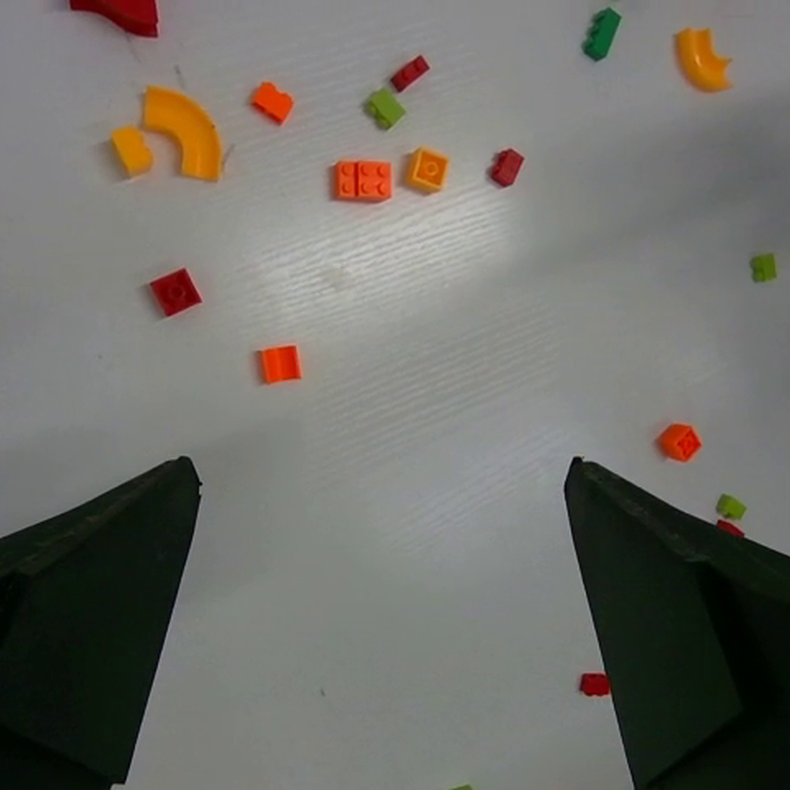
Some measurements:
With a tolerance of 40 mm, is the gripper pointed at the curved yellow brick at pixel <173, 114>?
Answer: no
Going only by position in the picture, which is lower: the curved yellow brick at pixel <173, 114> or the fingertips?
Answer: the fingertips
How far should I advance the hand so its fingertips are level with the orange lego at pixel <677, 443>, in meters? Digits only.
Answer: 0.138
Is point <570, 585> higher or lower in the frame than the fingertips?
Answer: lower
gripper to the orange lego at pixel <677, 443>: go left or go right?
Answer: right
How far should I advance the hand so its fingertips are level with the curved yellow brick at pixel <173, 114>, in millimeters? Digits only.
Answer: 181
